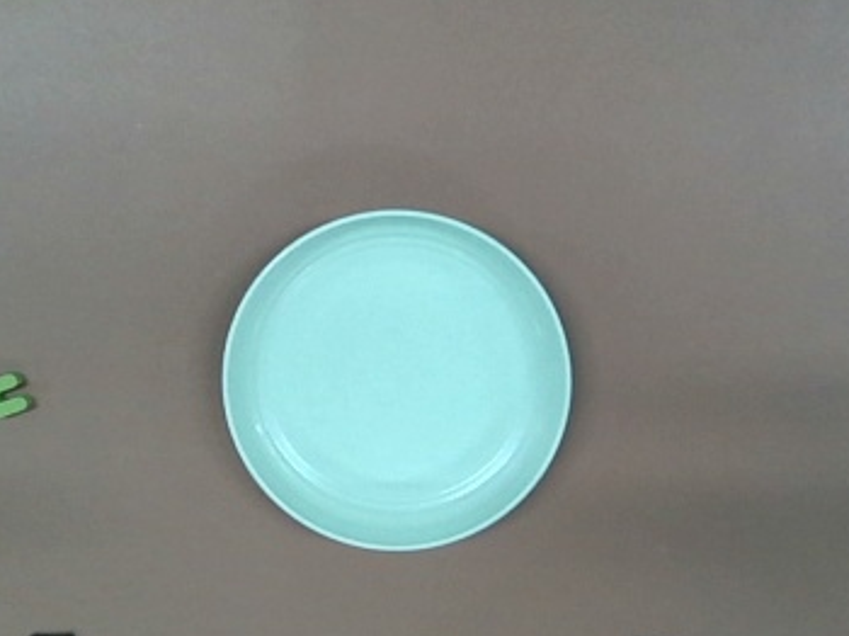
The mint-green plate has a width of 19.9 centimetres.
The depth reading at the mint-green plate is 55.4 centimetres.
